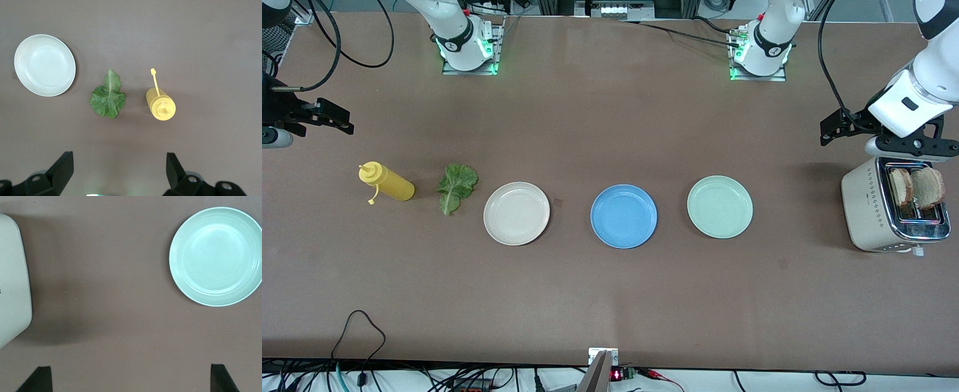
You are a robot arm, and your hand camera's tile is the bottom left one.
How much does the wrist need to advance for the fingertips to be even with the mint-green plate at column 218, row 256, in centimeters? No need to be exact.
39 cm.
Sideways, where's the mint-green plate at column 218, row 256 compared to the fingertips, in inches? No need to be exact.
6 in right.
